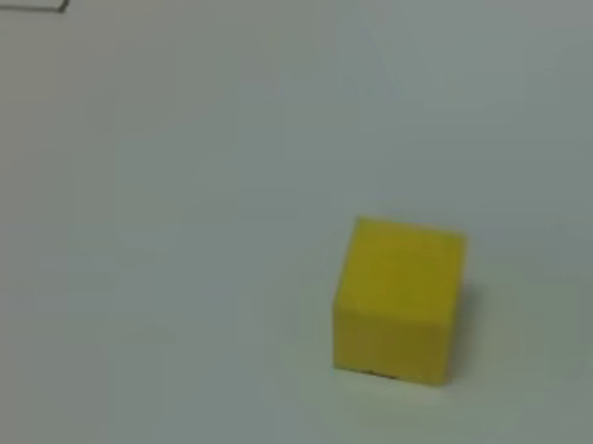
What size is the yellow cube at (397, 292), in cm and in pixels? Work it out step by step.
Physical span ≈ 5.4 cm
Opposite edges: (384, 377), (408, 226)
Apparent span = √((408 - 384)² + (377 - 226)²) = 153 px
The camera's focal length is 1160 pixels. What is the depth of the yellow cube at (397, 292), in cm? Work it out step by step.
Depth = focal length · physical span / apparent span = 1160 · 5.4 / 153 = 40.9 cm
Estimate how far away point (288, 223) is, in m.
0.461
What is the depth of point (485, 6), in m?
0.546
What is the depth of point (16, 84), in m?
0.505
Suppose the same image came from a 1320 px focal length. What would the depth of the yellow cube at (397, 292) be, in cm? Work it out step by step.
Depth = focal length · physical span / apparent span = 1320 · 5.4 / 153 = 46.6 cm
